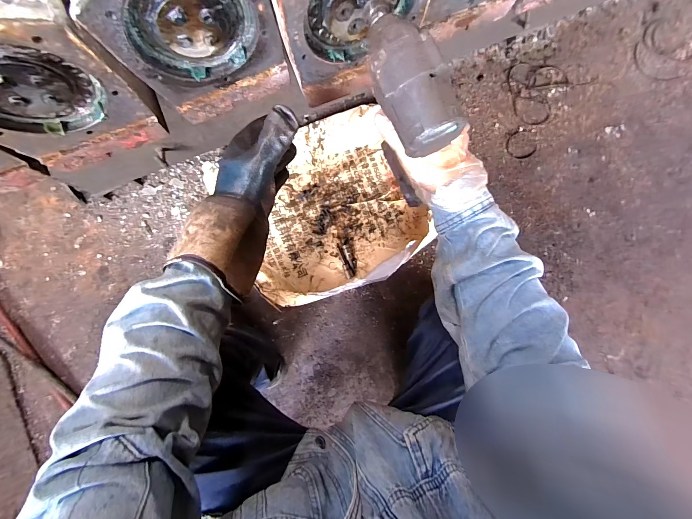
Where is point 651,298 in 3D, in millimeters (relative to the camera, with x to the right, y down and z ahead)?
(871, 110, 864)

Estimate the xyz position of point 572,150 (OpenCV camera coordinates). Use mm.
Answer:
(655, -317, 877)

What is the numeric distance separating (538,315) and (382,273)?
0.492 meters

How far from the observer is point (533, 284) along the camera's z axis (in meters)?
0.304

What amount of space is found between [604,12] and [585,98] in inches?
11.41

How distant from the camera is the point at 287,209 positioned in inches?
31.96

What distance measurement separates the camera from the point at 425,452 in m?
0.278

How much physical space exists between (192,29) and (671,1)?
142.6cm

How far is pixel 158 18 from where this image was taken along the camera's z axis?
28.2cm

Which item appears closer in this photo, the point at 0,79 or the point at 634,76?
the point at 0,79

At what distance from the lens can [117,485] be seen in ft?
0.712

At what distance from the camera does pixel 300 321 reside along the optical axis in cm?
79.4

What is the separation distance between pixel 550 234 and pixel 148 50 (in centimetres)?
95.7

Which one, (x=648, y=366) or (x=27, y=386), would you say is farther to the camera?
(x=648, y=366)

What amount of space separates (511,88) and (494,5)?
1.857 ft

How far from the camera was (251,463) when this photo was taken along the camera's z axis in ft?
1.252

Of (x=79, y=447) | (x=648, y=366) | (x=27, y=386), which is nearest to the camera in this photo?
(x=79, y=447)

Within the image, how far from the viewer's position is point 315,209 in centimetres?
81.1

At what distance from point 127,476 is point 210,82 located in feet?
1.316

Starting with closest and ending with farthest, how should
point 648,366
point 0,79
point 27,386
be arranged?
point 0,79, point 27,386, point 648,366

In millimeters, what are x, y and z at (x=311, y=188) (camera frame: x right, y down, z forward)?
(-95, -191, 819)

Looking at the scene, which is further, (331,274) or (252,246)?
(331,274)

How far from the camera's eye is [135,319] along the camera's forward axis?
0.278 meters
